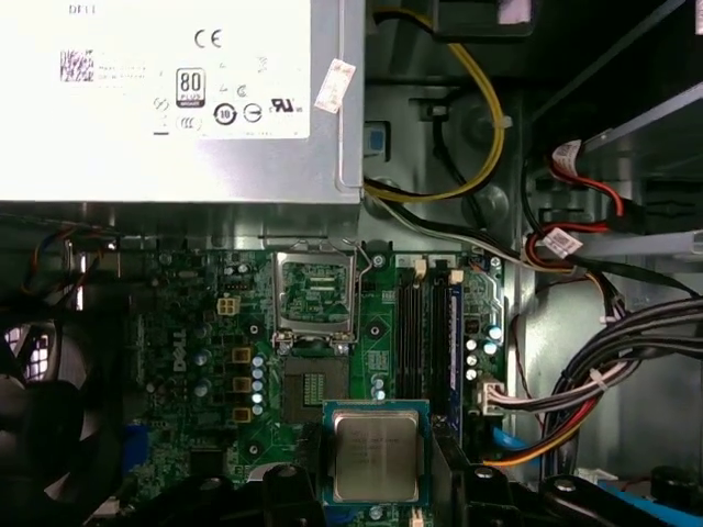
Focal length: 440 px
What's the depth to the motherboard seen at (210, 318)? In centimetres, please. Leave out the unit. 26.7
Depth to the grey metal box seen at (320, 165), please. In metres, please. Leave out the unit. 0.128
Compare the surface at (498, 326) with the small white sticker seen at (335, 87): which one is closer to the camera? small white sticker seen at (335, 87)
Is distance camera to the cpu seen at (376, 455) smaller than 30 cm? yes
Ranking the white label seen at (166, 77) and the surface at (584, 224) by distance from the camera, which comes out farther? surface at (584, 224)
